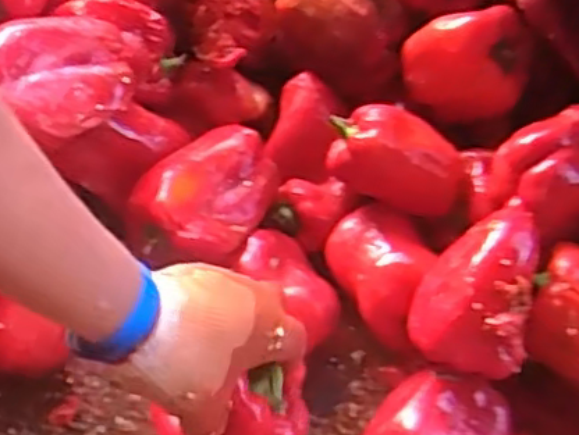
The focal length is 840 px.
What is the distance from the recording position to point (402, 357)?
680mm

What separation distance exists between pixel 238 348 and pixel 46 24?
12.14 inches

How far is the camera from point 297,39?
72.8cm

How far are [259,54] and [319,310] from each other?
24.8 centimetres

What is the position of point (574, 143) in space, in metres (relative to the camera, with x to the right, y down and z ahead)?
(0.209, -0.054, 0.617)

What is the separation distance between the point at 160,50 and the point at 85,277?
332 mm

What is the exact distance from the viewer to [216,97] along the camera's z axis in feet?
2.445

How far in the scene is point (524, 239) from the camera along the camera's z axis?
0.590 meters

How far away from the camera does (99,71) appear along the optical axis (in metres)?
0.638

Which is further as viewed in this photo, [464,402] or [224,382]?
[464,402]

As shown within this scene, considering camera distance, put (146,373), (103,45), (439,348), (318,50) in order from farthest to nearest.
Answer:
1. (318,50)
2. (103,45)
3. (439,348)
4. (146,373)

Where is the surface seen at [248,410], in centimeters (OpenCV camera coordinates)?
(-2.5, 11.7, 51.4)

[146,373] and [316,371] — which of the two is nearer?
[146,373]

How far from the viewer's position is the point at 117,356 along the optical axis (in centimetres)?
44.6

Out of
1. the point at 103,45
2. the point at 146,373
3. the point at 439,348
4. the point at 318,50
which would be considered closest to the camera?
the point at 146,373

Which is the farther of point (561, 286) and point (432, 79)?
point (432, 79)

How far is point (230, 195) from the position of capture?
2.172 ft

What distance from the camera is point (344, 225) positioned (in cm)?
67.9

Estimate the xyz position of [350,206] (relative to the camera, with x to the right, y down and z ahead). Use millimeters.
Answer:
(49, -9, 684)

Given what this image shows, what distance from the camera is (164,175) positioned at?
0.647 m

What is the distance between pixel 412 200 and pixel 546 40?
17.0 centimetres

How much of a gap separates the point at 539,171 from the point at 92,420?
0.382m

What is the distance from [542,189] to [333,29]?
221 mm
